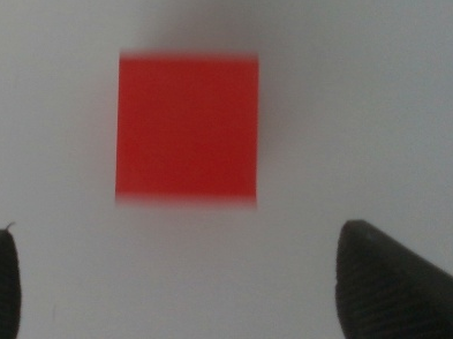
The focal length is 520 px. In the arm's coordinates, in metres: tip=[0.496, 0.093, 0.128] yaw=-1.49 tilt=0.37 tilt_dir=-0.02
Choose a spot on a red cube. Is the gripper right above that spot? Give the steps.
Red cube: at (188, 92)
Spot straight below the gripper: (160, 199)
Error right in the image ≈ 0.010 m
Error up in the image ≈ 0.044 m
Image right, in the arm's axes = (cos(yaw), sin(yaw)) = (cos(-1.49), sin(-1.49)) = (0.081, -0.997)
Image up, in the arm's axes = (-sin(yaw), cos(yaw)) = (0.997, 0.081)
Move = error right × image right + error up × image up = 0.010 × (0.081, -0.997) + 0.044 × (0.997, 0.081) = (0.045, -0.006) m
New position = tip + move = (0.496, 0.093) + (0.045, -0.006) = (0.541, 0.087) m
Length of the move = √(0.045² + (-0.006)²) = 0.045 m
Lined up (within 0.02 m)? 0.045 ≥ 0.02, so no
